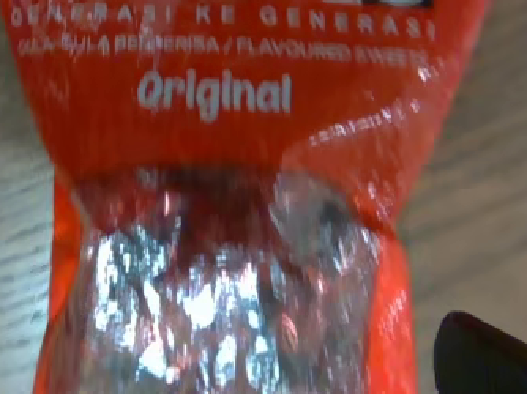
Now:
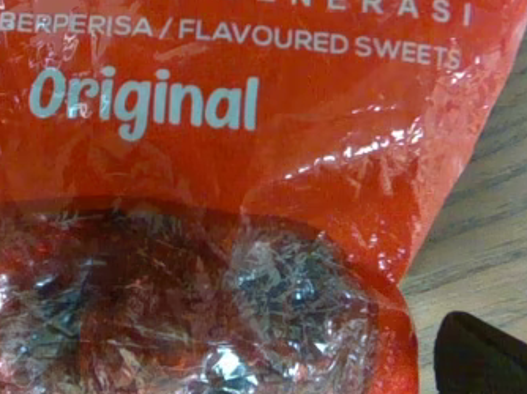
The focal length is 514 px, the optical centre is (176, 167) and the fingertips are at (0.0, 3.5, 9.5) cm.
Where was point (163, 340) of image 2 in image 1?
[229, 258]
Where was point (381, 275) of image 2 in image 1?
[378, 214]
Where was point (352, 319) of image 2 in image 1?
[359, 246]
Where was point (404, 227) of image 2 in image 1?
[393, 182]
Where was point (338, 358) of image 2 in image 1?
[351, 277]
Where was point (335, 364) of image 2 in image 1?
[348, 282]
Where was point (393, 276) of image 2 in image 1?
[388, 216]
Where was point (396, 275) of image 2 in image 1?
[390, 215]
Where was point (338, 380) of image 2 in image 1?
[351, 295]
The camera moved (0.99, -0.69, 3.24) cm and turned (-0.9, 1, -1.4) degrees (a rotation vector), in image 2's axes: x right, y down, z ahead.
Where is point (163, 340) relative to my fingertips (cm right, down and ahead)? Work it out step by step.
Same point in image 1: (229, 258)
Lens distortion: small
Without the rotation = (229, 258) rotated by (0.9, -1, 1.4) degrees = (218, 251)
Parallax in y = 251 - 340 = -89 px
Pixels from centre = 251 - 167 = 84 px
Depth = (focal length × move down - pixels from centre × move ahead) / parallax = (514 × (-0.69) - 84 × 3.24) / (-89) = (-354.66 - 272.16) / (-89) = -626.82 / (-89) = 7.0 cm
Right of the camera = (x - centre x) × depth / focal length = (163 - 176) × 7.0 / 514 = -0.2 cm
Down from the camera = (y - centre y) × depth / focal length = (340 - 167) × 7.0 / 514 = 2.4 cm
Offset = (right, down, depth) - fingertips = (-0.2, 2.4, 7.0) - (0.0, 3.5, 9.5) = (-0.2, -1.1, -2.5) cm
Between the fingers? no
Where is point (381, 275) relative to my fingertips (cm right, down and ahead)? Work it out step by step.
Same point in image 1: (378, 214)
Lens distortion: small
Without the rotation = (378, 214) rotated by (0.9, -1, 1.4) degrees = (366, 210)
Parallax in y = 210 - 275 = -65 px
Pixels from centre = 210 - 167 = 43 px
Depth = (focal length × move down - pixels from centre × move ahead) / parallax = (514 × (-0.69) - 43 × 3.24) / (-65) = (-354.66 - 139.32) / (-65) = -493.98 / (-65) = 7.6 cm
Right of the camera = (x - centre x) × depth / focal length = (381 - 176) × 7.6 / 514 = 3.0 cm
Down from the camera = (y - centre y) × depth / focal length = (275 - 167) × 7.6 / 514 = 1.6 cm
Offset = (right, down, depth) - fingertips = (3.0, 1.6, 7.6) - (0.0, 3.5, 9.5) = (3.0, -1.9, -1.9) cm
Between the fingers? no
